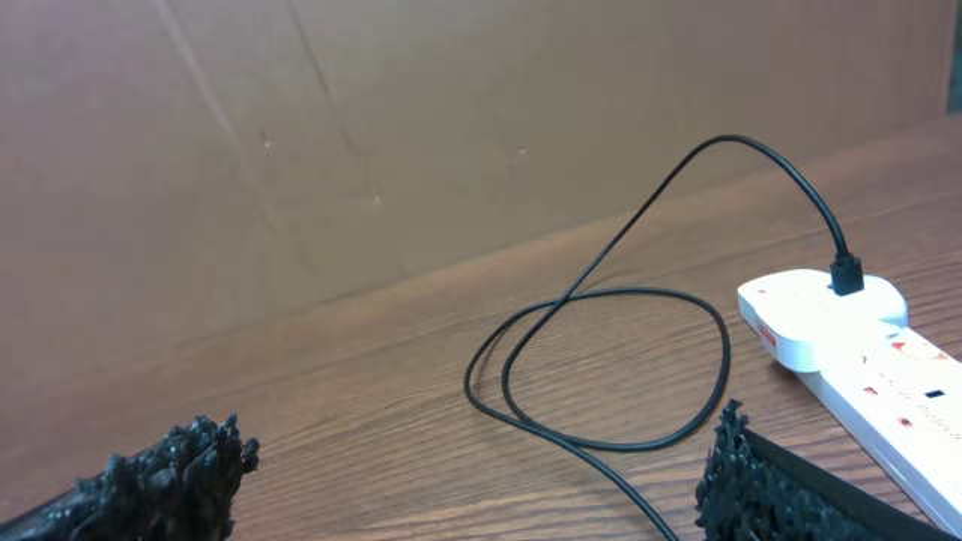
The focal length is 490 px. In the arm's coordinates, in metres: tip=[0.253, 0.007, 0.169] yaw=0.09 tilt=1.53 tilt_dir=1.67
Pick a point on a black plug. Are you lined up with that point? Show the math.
Black plug: pixel (847, 268)
Going straight down, the gripper lands: below the picture
Error right in the picture ≈ 0.178 m
Error up in the picture ≈ 0.171 m
Picture right, in the arm's axes = (cos(yaw), sin(yaw)) = (cos(0.09), sin(0.09)) = (0.996, 0.090)
Picture up, in the arm's axes = (-sin(yaw), cos(yaw)) = (-0.090, 0.996)
Move = error right × picture right + error up × picture up = 0.178 × (0.996, 0.090) + 0.171 × (-0.090, 0.996) = (0.162, 0.186) m
Target = tip + move = (0.253, 0.007) + (0.162, 0.186) = (0.415, 0.193) m
Distance to move = √(0.162² + 0.186²) = 0.247 m
Lined up (within 0.02 m)? 0.247 ≥ 0.02, so no
